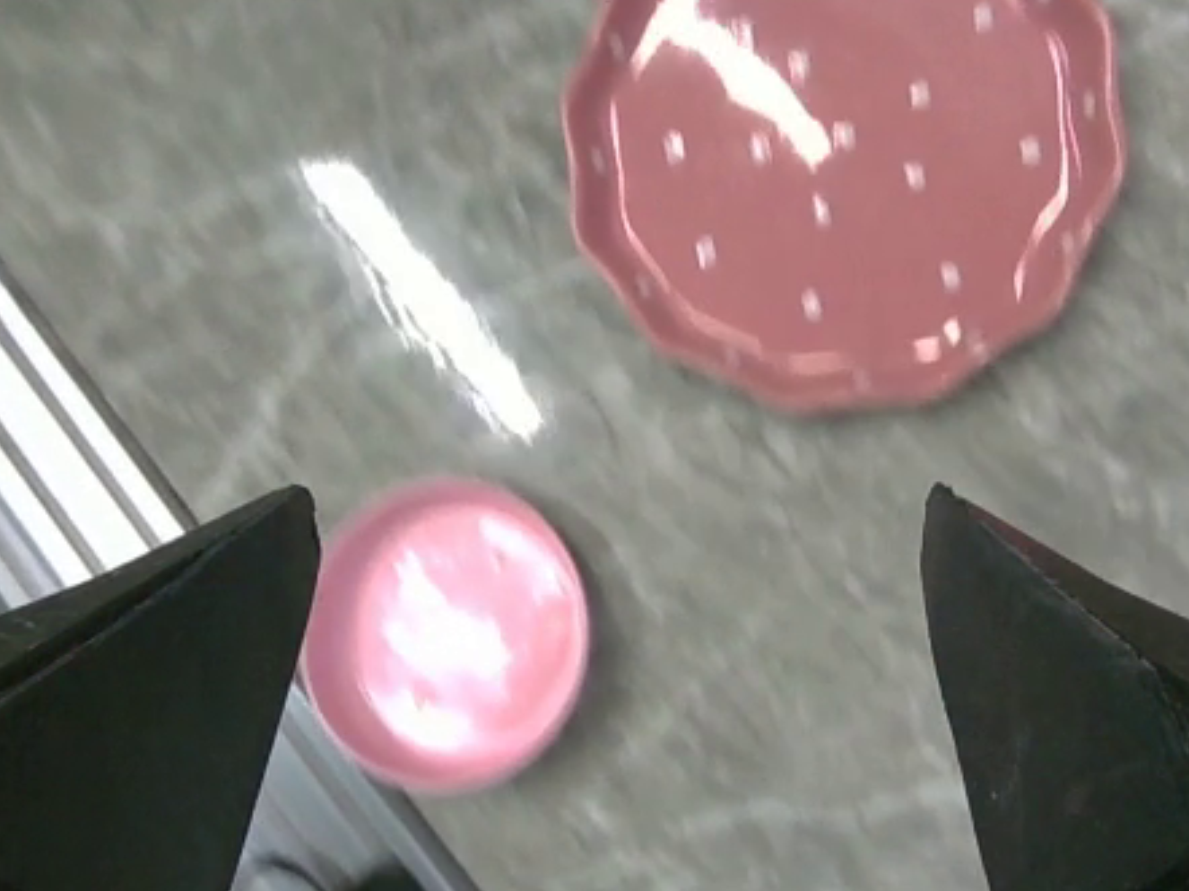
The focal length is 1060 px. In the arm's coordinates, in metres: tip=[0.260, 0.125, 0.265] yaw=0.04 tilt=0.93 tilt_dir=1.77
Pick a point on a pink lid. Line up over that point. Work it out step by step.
Pink lid: pixel (447, 631)
Where the gripper would land: (783, 457)
Offset right in the picture ≈ -0.130 m
Offset up in the picture ≈ -0.069 m
Picture right, in the arm's axes = (cos(yaw), sin(yaw)) = (cos(0.04), sin(0.04)) = (0.999, 0.040)
Picture up, in the arm's axes = (-sin(yaw), cos(yaw)) = (-0.040, 0.999)
Move = offset right × picture right + offset up × picture up = -0.130 × (0.999, 0.040) + (-0.069) × (-0.040, 0.999) = (-0.127, -0.074) m
Goal = tip + move = (0.260, 0.125) + (-0.127, -0.074) = (0.133, 0.051) m
Length of the move = √((-0.127)² + (-0.074)²) = 0.147 m
Lined up before the move (within 0.02 m)? 0.147 ≥ 0.02, so no
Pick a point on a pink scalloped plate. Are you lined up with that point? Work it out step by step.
Pink scalloped plate: pixel (840, 100)
Where the gripper would land: (783, 457)
Offset right in the picture ≈ 0.021 m
Offset up in the picture ≈ 0.130 m
Picture right, in the arm's axes = (cos(yaw), sin(yaw)) = (cos(0.04), sin(0.04)) = (0.999, 0.040)
Picture up, in the arm's axes = (-sin(yaw), cos(yaw)) = (-0.040, 0.999)
Move = offset right × picture right + offset up × picture up = 0.021 × (0.999, 0.040) + 0.130 × (-0.040, 0.999) = (0.016, 0.131) m
Goal = tip + move = (0.260, 0.125) + (0.016, 0.131) = (0.276, 0.256) m
Length of the move = √(0.016² + 0.131²) = 0.132 m
Lined up (within 0.02 m)? 0.132 ≥ 0.02, so no
